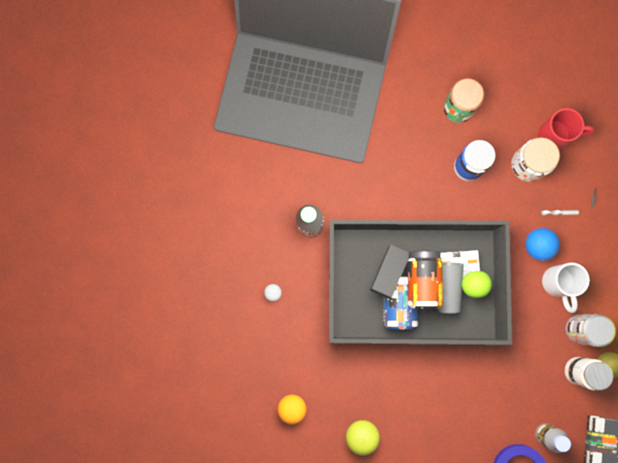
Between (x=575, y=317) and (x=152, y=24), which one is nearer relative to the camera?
(x=575, y=317)

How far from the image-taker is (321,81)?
5.563 ft

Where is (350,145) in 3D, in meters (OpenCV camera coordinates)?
(0.095, -0.199, 1.678)

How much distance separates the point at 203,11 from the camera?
5.695 ft

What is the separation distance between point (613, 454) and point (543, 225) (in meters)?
0.52

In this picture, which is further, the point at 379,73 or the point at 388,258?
the point at 379,73

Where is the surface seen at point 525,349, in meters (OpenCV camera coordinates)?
(0.485, 0.266, 1.627)

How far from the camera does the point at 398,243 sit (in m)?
1.66

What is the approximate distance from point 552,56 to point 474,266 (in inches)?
21.01

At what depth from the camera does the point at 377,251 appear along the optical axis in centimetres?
165.8

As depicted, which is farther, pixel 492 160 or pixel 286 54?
pixel 286 54

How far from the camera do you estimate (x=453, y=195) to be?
5.480 feet

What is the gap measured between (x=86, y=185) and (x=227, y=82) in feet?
1.34

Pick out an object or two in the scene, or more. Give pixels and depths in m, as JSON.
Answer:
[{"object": "can", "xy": [590, 329], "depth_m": 1.509}]

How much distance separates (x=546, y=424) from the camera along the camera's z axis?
1.60 meters

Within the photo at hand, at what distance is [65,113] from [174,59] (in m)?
0.29

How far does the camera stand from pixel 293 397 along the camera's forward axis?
5.202 feet

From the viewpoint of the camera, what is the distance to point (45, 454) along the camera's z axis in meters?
1.63
